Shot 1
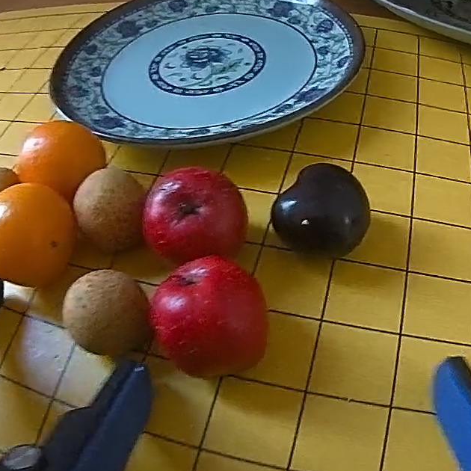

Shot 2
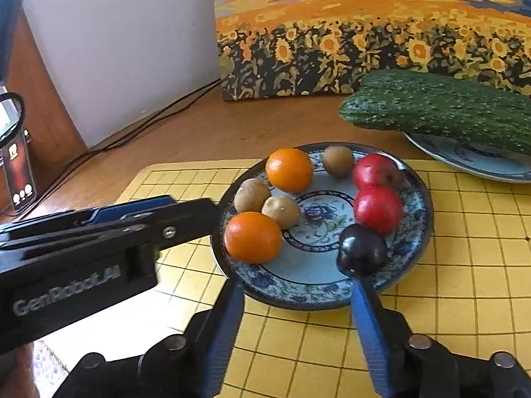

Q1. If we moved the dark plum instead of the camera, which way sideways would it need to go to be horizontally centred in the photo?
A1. left

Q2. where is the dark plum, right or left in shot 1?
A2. right

